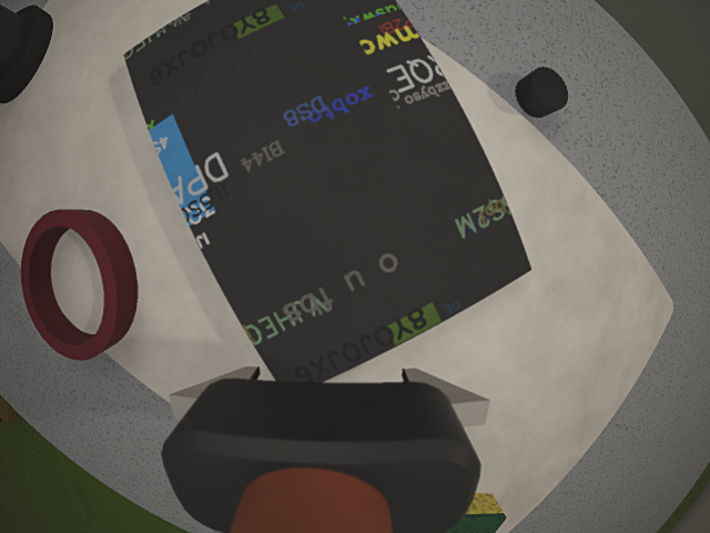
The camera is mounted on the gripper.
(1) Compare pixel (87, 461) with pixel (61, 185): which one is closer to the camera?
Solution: pixel (61, 185)
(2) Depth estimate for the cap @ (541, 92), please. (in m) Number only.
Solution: 0.157
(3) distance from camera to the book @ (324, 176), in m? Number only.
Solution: 0.154
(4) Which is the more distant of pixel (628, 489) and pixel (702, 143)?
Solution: pixel (628, 489)
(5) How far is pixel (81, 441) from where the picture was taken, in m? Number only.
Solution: 0.189
